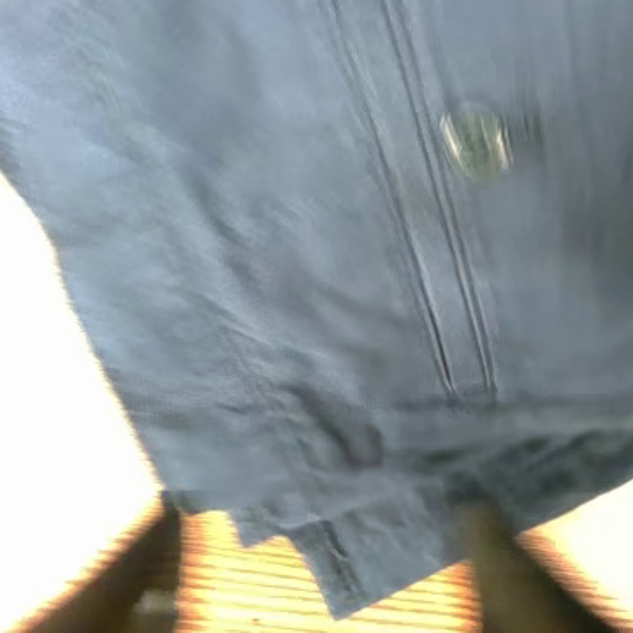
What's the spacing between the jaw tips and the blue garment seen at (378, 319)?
10.0 cm
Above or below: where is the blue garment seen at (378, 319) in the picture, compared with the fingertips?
above
